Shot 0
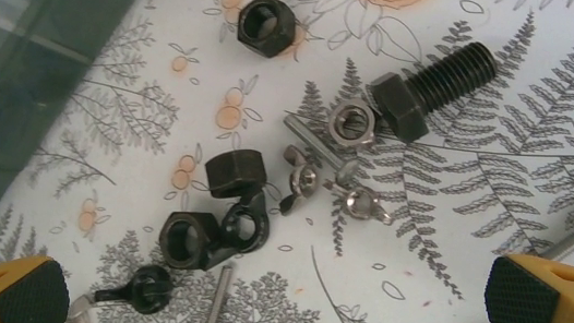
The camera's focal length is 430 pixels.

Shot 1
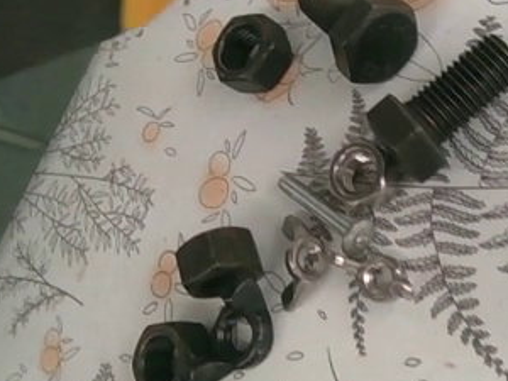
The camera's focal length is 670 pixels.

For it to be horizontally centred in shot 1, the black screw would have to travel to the left.
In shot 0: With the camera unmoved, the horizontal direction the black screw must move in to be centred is left.
